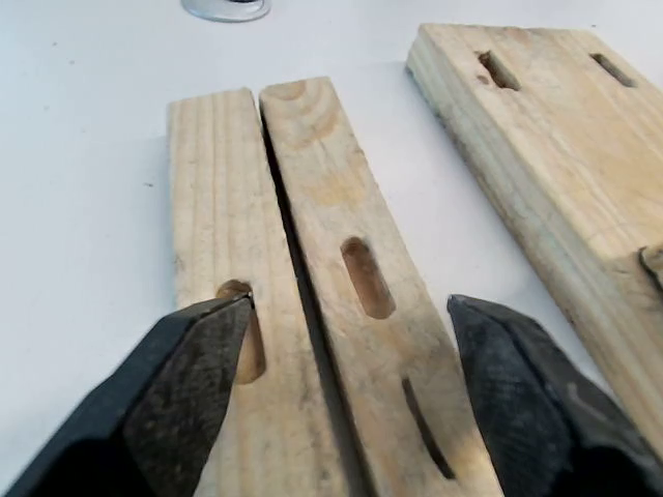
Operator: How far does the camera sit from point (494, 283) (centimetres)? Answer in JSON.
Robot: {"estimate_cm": 13.1}
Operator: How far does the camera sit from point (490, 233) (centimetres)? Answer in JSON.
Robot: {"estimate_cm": 14.4}
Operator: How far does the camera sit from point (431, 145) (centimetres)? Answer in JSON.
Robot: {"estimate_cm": 17.2}
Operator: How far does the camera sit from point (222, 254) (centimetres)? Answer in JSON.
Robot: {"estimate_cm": 10.7}
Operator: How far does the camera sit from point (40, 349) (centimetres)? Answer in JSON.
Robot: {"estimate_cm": 10.0}
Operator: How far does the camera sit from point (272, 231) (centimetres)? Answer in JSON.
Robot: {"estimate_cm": 11.2}
